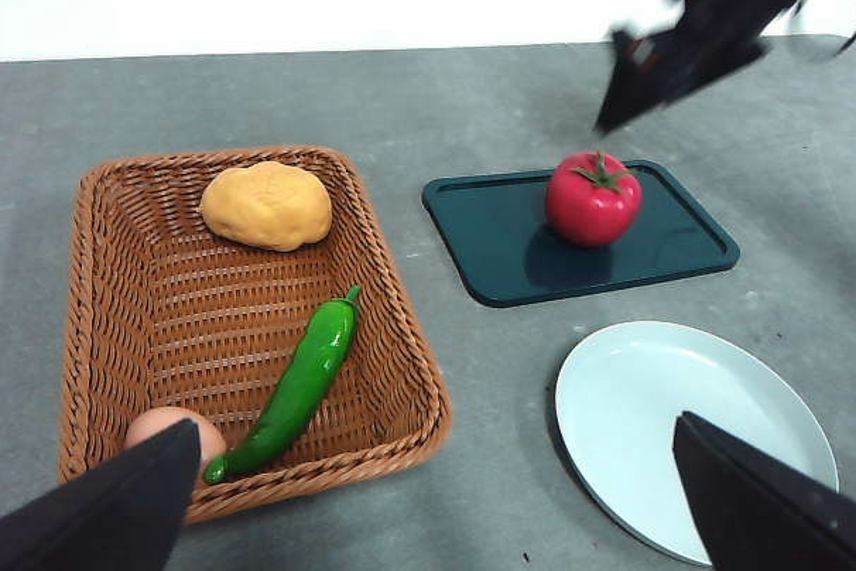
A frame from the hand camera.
If you swept your gaze across the photo from one side edge to the other, which edge, right or left, should you start from to reach the plate at x=634, y=373 as late as possible?

left

Would you disagree or agree with calling it a mistake to say the green pepper at x=321, y=352 is left of the gripper from the camera's view?

disagree

To push the tomato at x=593, y=197 away from the green pepper at x=321, y=352, should I put my hand on the left or right side of the tomato at x=593, y=197, as seen from the camera?

left

